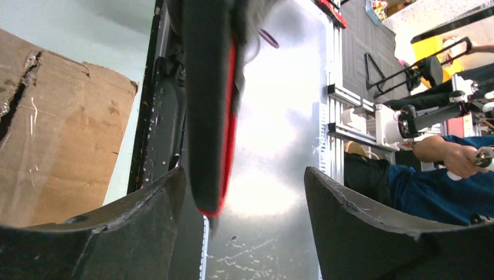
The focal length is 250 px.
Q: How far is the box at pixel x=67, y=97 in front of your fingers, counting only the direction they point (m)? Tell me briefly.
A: 0.050 m along the approach axis.
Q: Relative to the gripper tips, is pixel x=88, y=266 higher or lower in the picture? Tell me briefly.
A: In the picture, pixel x=88, y=266 appears lower than the gripper tips.
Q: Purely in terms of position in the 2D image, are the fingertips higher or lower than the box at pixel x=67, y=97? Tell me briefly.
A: In the 2D image, the fingertips appear lower than the box at pixel x=67, y=97.
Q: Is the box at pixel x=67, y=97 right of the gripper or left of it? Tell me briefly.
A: For the box at pixel x=67, y=97, it's left.
